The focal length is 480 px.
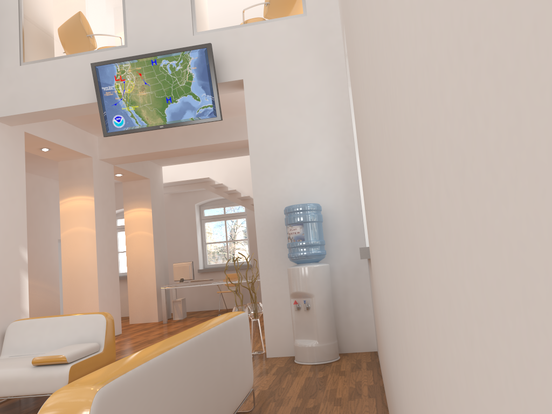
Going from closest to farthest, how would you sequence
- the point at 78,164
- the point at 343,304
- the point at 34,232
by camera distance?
1. the point at 343,304
2. the point at 78,164
3. the point at 34,232

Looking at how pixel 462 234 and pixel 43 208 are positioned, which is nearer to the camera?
pixel 462 234

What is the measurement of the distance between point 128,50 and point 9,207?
2.45m

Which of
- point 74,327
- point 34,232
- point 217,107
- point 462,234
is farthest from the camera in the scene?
point 34,232

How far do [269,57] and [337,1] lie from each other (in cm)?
94

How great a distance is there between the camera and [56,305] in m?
10.8

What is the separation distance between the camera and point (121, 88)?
5306mm

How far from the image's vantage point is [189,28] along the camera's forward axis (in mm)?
5446

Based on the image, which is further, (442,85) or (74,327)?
(74,327)

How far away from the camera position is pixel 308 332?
4.46m

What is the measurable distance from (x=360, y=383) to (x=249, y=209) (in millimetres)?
8322

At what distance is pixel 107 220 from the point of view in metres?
8.24

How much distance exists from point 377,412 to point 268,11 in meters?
4.26

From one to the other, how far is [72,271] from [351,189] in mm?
5172

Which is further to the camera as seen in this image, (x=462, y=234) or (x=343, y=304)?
(x=343, y=304)

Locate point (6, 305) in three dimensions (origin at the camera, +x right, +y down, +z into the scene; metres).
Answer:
(-3.22, 1.17, 5.71)

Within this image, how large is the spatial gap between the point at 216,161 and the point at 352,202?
24.6 ft

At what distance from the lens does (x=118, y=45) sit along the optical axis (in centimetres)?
560

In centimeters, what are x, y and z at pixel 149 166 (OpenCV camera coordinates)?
(-270, -86, 1022)

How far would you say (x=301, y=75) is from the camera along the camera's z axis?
516 centimetres

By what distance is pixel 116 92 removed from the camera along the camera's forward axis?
5323 millimetres

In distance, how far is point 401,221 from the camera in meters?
0.75

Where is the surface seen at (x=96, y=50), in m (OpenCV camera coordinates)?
(-2.11, -1.84, 5.63)
